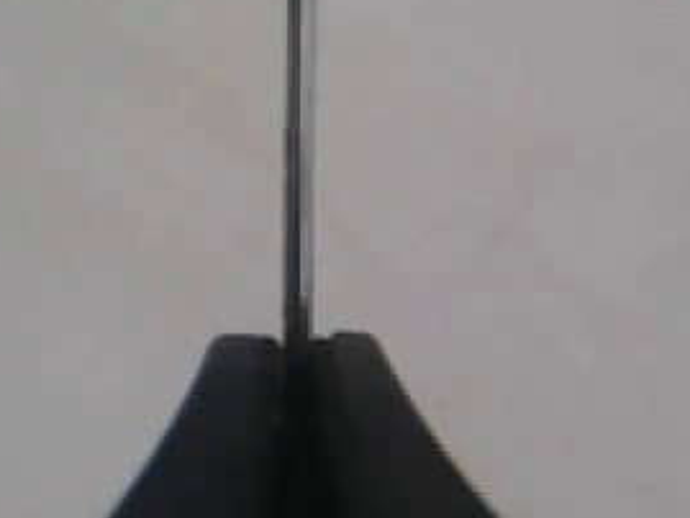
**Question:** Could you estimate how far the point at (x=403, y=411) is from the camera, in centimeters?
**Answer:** That's 10.2 centimeters.

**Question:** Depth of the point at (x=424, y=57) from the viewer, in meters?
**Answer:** Its depth is about 0.223 meters.

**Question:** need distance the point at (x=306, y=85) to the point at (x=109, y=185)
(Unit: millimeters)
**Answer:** It comes to 49 millimeters.

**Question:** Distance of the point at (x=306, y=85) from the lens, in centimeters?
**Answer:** 22.9 centimeters from the camera.

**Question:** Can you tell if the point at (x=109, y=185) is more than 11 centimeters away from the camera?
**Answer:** yep

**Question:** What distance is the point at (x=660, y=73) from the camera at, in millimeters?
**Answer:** 214 millimeters from the camera.

